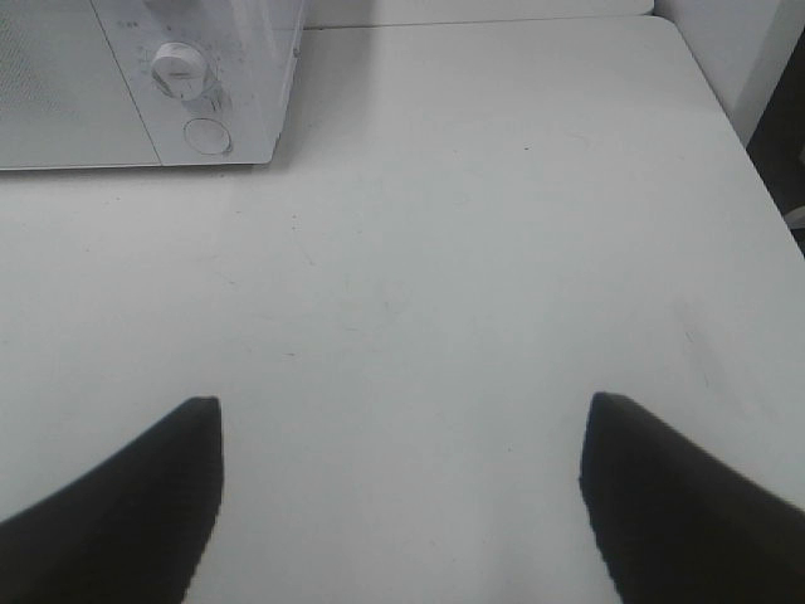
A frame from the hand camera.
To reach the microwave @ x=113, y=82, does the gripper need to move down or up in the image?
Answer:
Up
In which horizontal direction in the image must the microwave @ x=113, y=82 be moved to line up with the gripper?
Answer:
Right
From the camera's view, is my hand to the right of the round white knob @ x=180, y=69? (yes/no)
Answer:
Yes
